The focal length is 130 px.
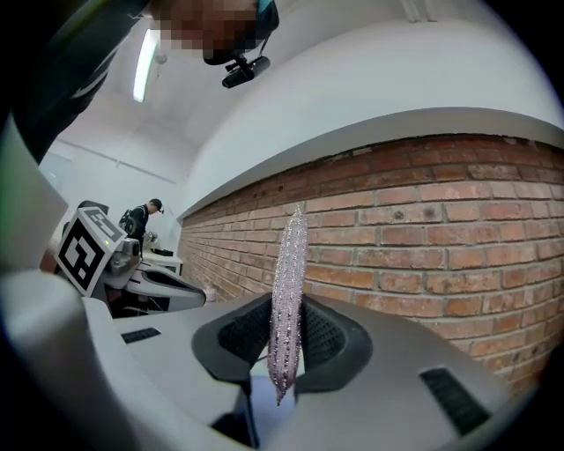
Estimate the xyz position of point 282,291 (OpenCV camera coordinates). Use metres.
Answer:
(-0.002, 0.045, 0.089)

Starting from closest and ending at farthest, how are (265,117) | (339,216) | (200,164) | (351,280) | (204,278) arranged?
1. (351,280)
2. (339,216)
3. (265,117)
4. (204,278)
5. (200,164)

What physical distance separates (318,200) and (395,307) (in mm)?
409

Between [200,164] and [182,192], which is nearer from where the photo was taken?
[200,164]

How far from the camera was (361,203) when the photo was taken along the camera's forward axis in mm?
377

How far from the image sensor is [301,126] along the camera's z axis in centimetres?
41.0

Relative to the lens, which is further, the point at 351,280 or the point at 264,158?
the point at 264,158

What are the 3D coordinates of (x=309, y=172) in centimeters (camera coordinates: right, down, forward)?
(10.0, -23.1, 53.1)

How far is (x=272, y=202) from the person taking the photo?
63.4cm

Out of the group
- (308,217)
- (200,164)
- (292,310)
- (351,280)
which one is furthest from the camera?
(200,164)

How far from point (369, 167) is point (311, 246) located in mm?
331

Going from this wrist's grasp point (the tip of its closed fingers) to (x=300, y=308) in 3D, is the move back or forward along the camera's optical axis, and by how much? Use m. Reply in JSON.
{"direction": "back", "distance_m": 0.025}

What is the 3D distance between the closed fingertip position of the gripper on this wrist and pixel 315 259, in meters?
0.345

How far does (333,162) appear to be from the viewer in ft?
1.538

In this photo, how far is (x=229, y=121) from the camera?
4.105 ft

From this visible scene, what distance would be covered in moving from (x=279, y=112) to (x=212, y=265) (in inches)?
41.54

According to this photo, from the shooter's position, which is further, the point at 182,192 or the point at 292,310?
the point at 182,192

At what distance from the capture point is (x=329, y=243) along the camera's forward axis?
41.4 centimetres

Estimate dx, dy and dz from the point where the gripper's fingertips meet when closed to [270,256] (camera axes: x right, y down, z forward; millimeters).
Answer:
(-60, 72, 453)

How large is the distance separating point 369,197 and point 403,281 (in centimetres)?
25.3

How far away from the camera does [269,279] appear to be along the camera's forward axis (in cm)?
53.1

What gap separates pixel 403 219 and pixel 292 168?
0.494 metres

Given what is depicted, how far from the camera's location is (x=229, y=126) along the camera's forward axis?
1.136m

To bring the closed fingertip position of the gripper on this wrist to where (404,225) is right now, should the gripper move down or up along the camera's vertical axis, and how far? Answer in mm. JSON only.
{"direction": "up", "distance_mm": 57}

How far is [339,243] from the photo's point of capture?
1.290 ft

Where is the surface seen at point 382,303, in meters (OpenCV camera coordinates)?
(0.250, 0.198, 0.276)

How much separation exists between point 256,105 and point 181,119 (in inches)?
81.81
